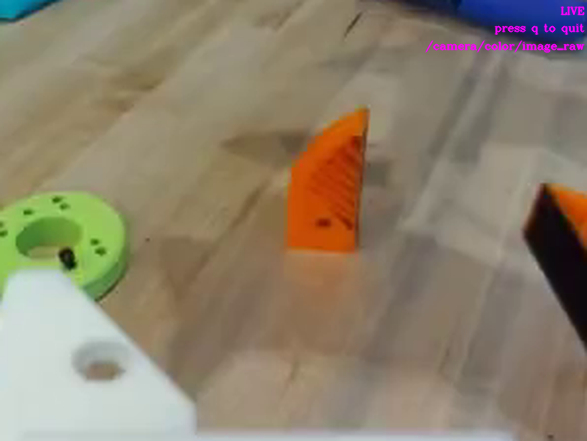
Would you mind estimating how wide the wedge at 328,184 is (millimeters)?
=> around 38 mm
